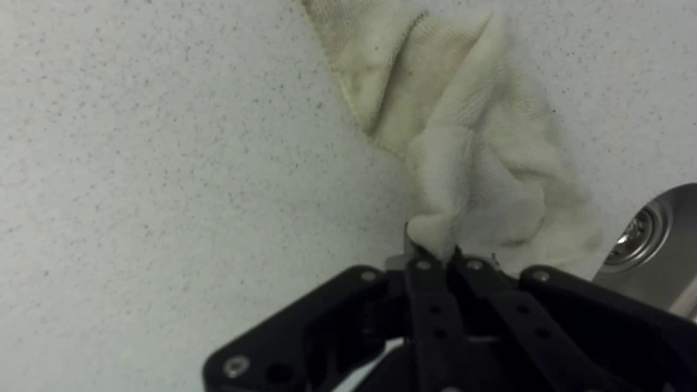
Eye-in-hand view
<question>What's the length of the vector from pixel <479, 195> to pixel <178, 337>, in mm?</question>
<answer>240 millimetres</answer>
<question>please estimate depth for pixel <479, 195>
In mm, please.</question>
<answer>191 millimetres</answer>
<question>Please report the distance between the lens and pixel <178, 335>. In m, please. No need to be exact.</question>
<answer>0.30 metres</answer>
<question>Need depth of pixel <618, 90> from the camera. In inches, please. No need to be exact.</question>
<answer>10 inches</answer>
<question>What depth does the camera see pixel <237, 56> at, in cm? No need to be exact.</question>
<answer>22 centimetres</answer>
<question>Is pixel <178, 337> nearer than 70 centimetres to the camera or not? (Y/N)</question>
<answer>Y</answer>
